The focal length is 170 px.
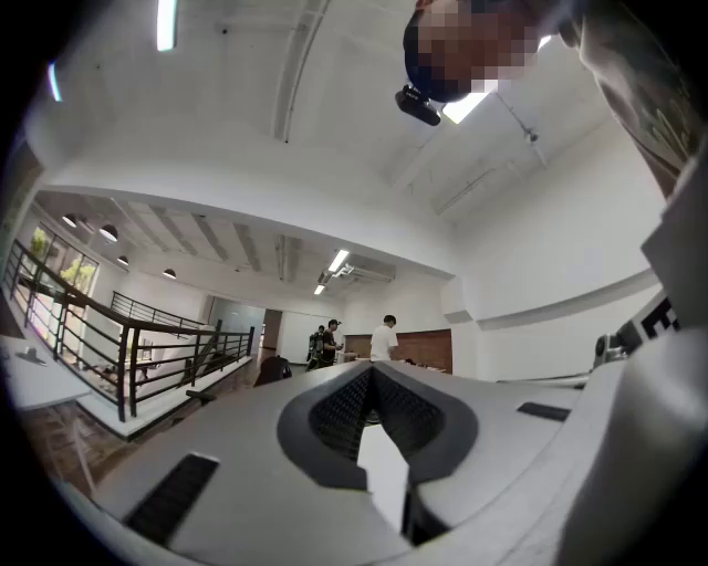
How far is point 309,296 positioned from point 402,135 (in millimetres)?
5513

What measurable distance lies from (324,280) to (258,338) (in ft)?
11.385

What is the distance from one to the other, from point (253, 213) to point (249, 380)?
348.4 cm

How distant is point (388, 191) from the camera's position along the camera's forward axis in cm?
208.4

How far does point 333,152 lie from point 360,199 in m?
0.832

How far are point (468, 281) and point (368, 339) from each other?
320.4 cm

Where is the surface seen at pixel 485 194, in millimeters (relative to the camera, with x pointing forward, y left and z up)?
(1965, -1837, 1276)

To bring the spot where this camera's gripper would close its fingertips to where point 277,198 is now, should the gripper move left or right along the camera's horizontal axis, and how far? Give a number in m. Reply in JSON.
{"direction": "left", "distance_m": 0.806}

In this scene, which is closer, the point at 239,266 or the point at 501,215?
the point at 501,215

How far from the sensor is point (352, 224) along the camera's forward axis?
1.674 m

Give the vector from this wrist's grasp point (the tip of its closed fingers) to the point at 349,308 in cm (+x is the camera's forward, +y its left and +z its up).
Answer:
(604.1, 43.9, -102.8)

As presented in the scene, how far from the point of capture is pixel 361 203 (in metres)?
1.811

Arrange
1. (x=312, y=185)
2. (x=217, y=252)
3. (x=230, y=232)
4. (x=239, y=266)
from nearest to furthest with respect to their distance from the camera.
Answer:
(x=312, y=185)
(x=230, y=232)
(x=217, y=252)
(x=239, y=266)

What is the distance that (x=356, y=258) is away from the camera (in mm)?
4140

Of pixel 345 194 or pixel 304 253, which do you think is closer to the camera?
pixel 345 194

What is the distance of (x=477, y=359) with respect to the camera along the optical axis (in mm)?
1797

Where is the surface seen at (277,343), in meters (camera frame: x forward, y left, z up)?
(5.218, 2.887, -2.192)

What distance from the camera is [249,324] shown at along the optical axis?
522.8 cm

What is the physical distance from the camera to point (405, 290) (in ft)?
11.799

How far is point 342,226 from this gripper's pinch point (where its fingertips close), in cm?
163.0

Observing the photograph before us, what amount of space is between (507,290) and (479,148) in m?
1.817

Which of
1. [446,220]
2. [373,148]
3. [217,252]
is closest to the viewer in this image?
[373,148]

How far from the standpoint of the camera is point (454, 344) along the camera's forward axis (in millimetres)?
2173

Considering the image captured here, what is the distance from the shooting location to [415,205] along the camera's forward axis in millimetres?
2252

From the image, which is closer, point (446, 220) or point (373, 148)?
point (373, 148)

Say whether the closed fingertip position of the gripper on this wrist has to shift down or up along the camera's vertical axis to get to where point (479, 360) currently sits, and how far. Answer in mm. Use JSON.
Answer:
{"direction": "down", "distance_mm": 1009}

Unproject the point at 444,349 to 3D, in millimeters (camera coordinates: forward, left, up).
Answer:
(2437, -1358, -1139)
